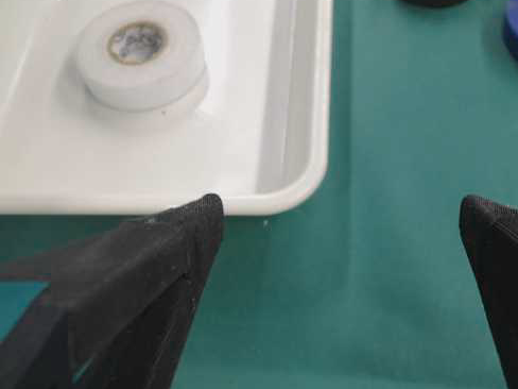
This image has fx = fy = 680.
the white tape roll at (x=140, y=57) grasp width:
2.9 in.
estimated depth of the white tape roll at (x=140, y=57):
16.5 in.
